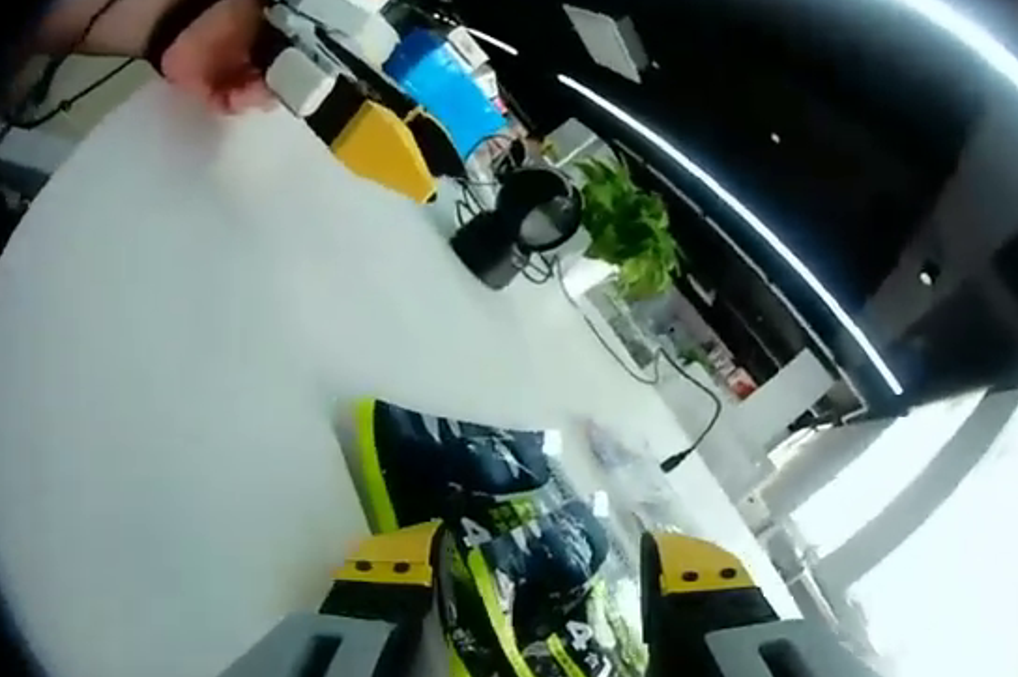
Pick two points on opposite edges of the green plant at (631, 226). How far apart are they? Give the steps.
Actual size: about 16.9 cm
Edges: (591, 232), (667, 222)
Apparent size = sqrt((667 - 591)^2 + (232 - 222)^2) = 77 px
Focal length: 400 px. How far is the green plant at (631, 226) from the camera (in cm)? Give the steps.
Depth = focal length * actual size / apparent size = 400 * 16.9 / 77 = 87.8 cm
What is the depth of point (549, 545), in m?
0.17
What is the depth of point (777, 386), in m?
4.77
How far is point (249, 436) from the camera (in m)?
0.09
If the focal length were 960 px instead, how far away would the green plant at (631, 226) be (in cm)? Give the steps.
Depth = focal length * actual size / apparent size = 960 * 16.9 / 77 = 210.7 cm
